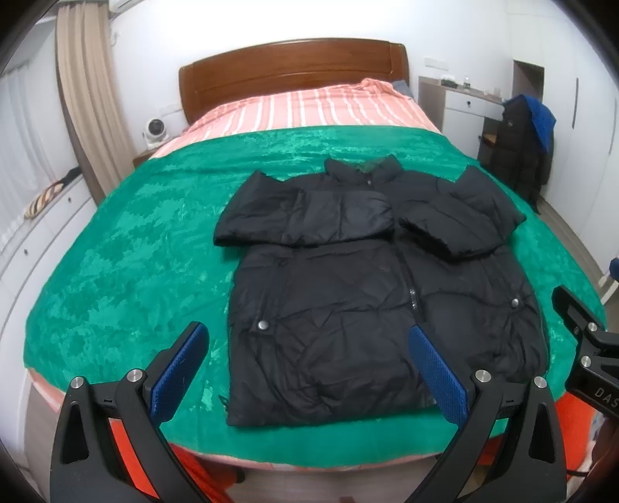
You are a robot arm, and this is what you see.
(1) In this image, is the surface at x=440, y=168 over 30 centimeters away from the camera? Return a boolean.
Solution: True
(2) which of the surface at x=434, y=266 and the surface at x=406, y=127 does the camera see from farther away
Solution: I think the surface at x=406, y=127.
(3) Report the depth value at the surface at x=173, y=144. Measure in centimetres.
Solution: I'd say 128.8 centimeters.
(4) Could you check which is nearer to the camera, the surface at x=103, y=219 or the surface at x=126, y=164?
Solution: The surface at x=103, y=219, I think.
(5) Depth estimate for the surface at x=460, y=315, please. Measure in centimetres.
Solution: That's 22.2 centimeters.
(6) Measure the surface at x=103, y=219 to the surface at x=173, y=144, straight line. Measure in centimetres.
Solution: Around 90.4 centimeters, point to point.
